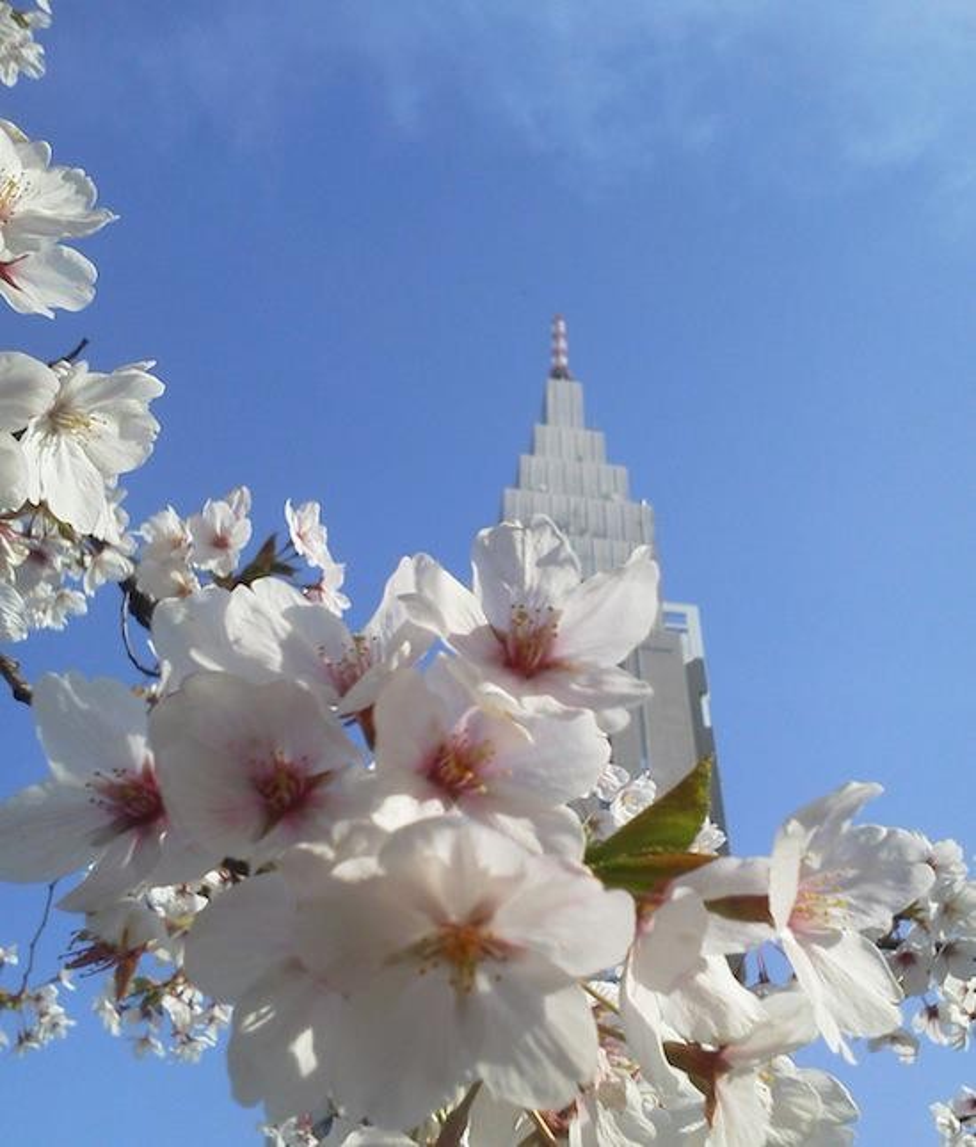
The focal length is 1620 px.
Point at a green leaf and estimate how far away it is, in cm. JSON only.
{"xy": [662, 822], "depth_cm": 23.0}
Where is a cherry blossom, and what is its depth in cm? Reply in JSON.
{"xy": [544, 617], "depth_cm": 24.2}
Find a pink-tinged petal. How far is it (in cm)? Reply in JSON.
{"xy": [285, 1044], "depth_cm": 21.1}
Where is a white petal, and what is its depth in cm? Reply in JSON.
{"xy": [240, 936], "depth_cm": 20.7}
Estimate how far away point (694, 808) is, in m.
0.231
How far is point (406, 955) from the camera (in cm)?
20.3
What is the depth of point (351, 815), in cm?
20.6
